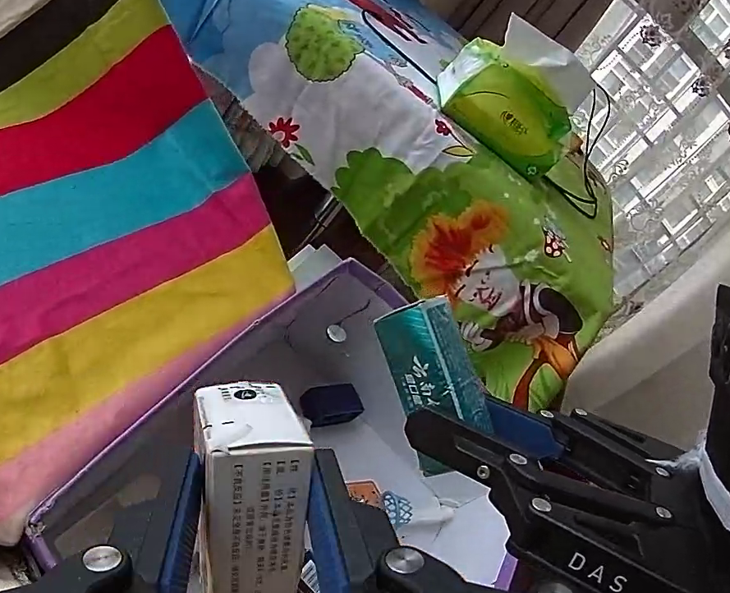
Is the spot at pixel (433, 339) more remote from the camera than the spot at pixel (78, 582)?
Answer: Yes.
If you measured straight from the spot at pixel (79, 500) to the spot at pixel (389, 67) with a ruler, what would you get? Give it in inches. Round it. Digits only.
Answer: 18
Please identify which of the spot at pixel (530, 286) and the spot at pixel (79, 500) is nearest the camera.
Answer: spot at pixel (79, 500)
